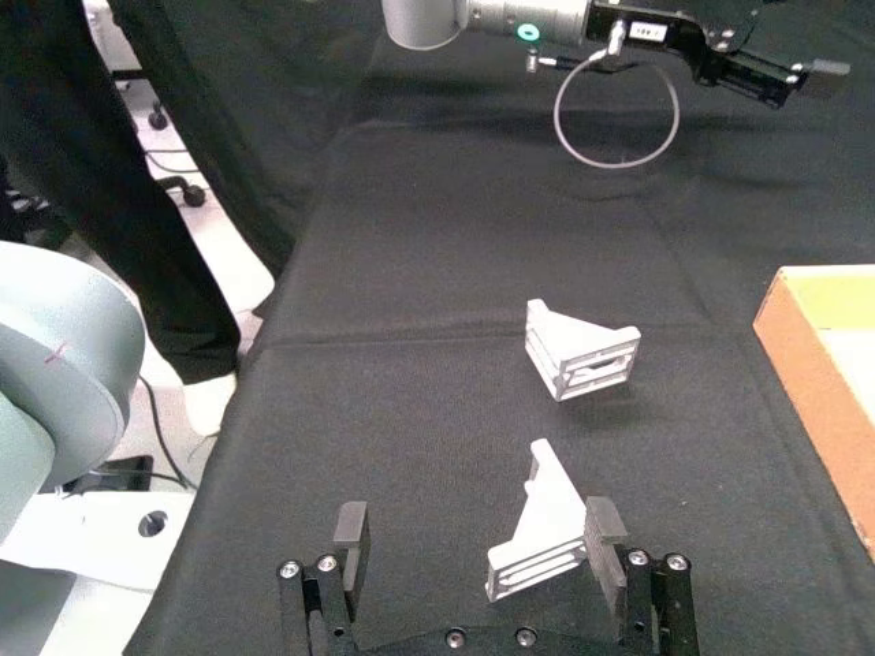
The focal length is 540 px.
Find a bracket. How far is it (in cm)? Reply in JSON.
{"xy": [579, 356], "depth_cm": 24.1}
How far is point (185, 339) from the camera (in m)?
1.054
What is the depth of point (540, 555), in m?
0.182
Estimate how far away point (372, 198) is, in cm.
40.0
